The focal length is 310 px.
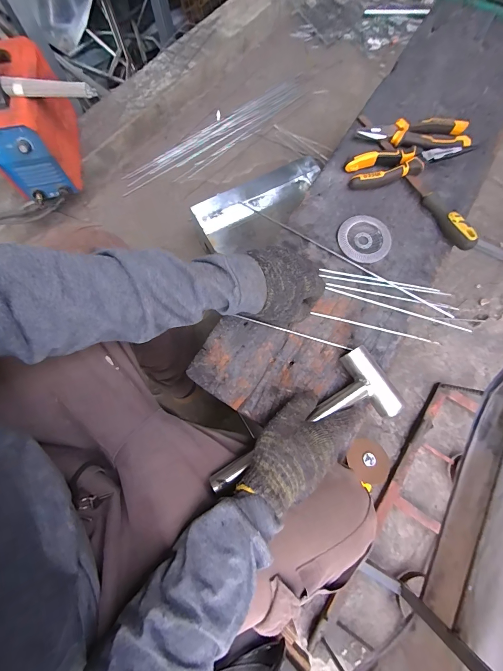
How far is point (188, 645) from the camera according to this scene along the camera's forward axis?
9.89 inches

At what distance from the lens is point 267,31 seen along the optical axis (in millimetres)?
1165

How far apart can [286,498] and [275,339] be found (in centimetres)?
21.1

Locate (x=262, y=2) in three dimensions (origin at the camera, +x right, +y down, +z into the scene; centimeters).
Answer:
(4.1, -125.3, 115.0)

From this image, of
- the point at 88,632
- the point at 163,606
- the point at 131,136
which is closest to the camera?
the point at 163,606

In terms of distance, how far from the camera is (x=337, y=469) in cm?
36.8

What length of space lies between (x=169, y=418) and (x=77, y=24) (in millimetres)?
1854

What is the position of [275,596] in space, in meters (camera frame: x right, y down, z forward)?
(0.024, 0.268, 0.313)

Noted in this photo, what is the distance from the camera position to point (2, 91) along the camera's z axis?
2.275 feet

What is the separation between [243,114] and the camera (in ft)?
3.615

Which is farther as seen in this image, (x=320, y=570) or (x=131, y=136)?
(x=131, y=136)

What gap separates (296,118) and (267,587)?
51.12 inches

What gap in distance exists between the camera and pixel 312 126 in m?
1.086

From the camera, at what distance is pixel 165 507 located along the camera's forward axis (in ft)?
1.121

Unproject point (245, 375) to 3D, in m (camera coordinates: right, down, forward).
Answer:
(-0.009, 0.057, 0.434)

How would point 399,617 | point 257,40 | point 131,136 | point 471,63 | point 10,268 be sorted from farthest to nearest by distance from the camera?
1. point 257,40
2. point 131,136
3. point 399,617
4. point 471,63
5. point 10,268

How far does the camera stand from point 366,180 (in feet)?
1.625

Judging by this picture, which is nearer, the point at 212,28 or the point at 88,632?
the point at 88,632

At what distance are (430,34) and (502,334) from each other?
73.5 centimetres

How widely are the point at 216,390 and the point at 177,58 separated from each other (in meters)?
1.223

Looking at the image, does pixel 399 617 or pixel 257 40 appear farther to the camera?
pixel 257 40

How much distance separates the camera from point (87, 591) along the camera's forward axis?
12.76 inches

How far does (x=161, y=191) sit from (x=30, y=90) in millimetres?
393
